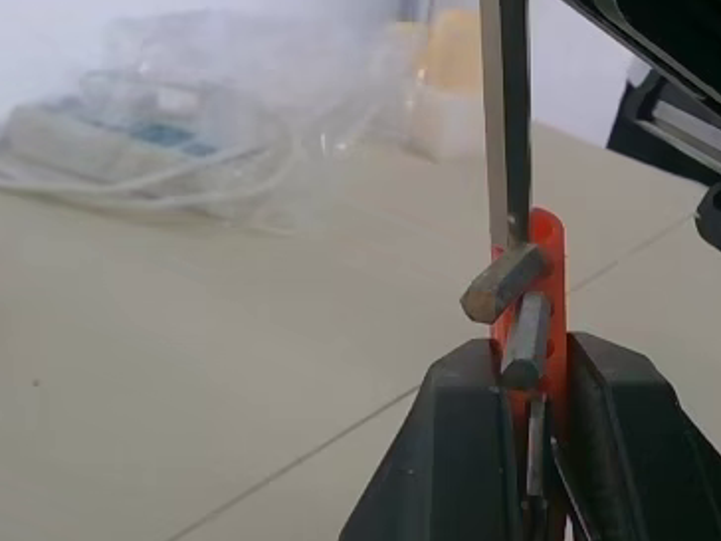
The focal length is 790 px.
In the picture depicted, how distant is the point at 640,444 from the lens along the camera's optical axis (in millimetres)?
66

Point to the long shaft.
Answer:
(508, 54)

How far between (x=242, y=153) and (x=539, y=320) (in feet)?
1.624

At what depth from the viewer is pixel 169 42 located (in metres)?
0.690

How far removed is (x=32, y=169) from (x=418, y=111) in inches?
11.98

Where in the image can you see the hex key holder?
(535,337)

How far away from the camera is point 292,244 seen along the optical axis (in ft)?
1.556

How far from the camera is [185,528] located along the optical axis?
28.0 centimetres

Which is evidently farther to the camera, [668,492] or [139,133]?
[139,133]

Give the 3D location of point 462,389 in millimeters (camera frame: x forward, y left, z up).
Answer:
(74, -10, -12)

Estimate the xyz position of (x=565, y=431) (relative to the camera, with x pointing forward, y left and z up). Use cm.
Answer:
(7.9, -2.2, -1.7)

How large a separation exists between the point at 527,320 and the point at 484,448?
0.063ft

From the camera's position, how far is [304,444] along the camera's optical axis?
1.054 feet

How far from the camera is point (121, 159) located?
0.545m

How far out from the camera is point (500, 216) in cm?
8.6

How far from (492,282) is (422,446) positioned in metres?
0.022

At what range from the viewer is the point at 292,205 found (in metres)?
0.522
